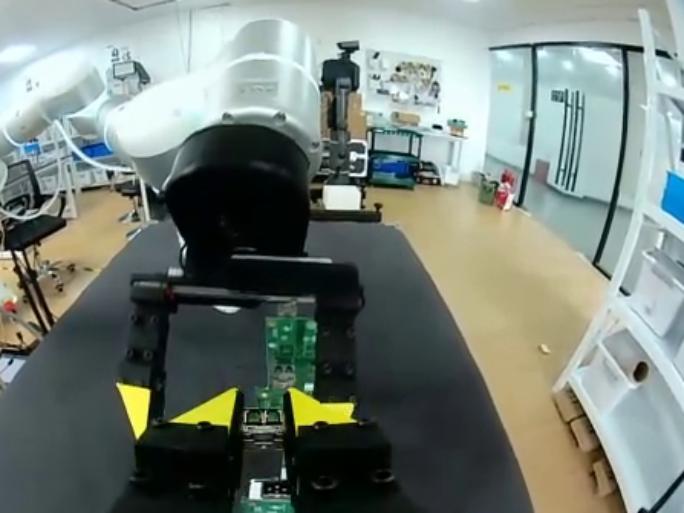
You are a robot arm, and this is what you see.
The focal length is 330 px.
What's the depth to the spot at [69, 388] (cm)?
28.4 cm
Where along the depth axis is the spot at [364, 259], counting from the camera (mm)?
675 mm
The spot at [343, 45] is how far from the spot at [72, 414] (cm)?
261.8 cm
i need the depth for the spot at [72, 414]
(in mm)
253 mm
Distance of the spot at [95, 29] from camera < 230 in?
yes
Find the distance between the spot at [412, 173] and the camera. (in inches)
156.6 in
